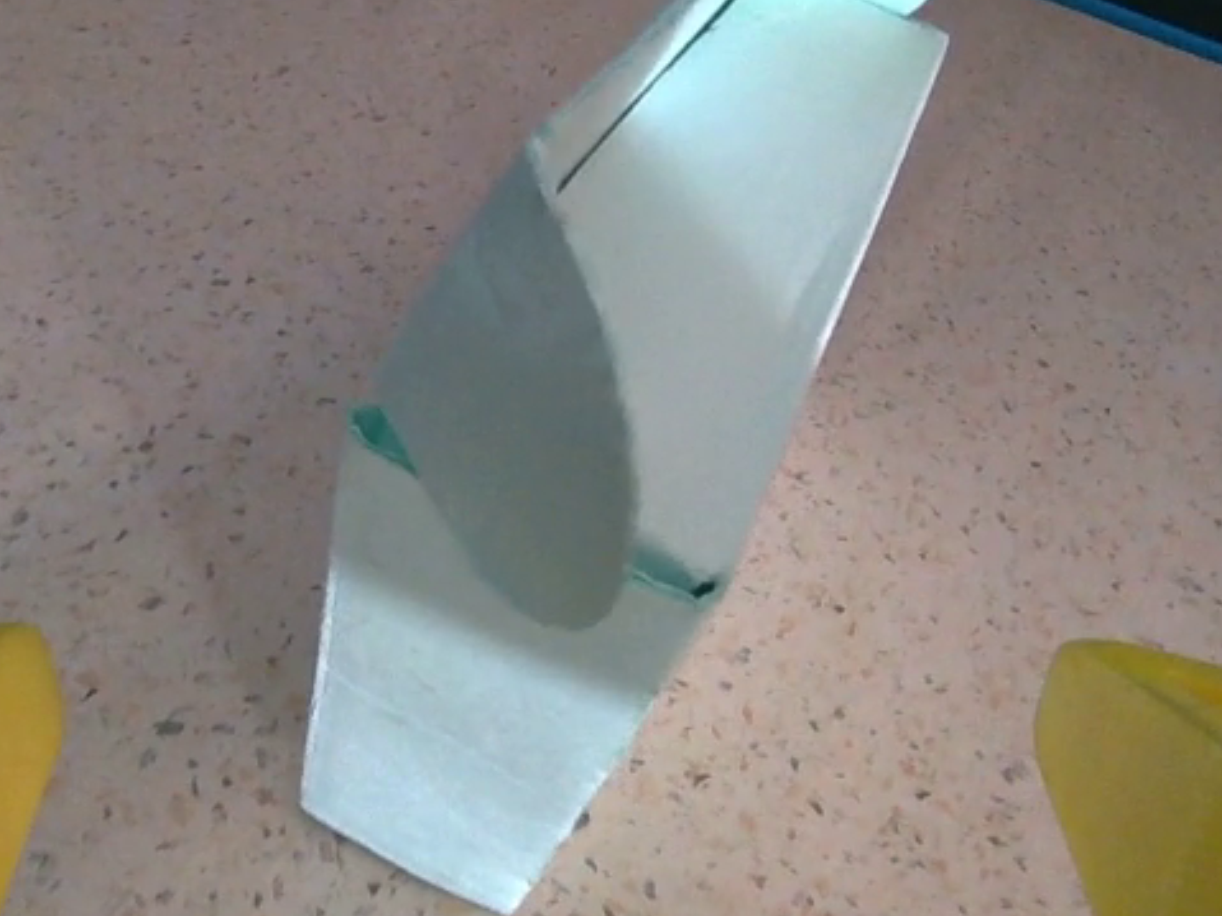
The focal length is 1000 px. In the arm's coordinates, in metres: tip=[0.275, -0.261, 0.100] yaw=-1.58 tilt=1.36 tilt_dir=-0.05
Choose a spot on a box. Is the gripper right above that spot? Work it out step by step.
Box: at (736, 276)
Spot straight below the gripper: below the picture
Error right in the picture ≈ 0.022 m
Error up in the picture ≈ 0.050 m
Picture right, in the arm's axes = (cos(yaw), sin(yaw)) = (cos(-1.58), sin(-1.58)) = (-0.009, -1.000)
Picture up, in the arm's axes = (-sin(yaw), cos(yaw)) = (1.000, -0.009)
Move = error right * picture right + error up * picture up = 0.022 * (-0.009, -1.000) + 0.050 * (1.000, -0.009) = (0.050, -0.022) m
Goal = tip + move = (0.275, -0.261) + (0.050, -0.022) = (0.325, -0.283) m
Length of the move = sqrt(0.050^2 + (-0.022)^2) = 0.055 m
Lined up (within 0.02 m)? 0.055 >= 0.02, so no
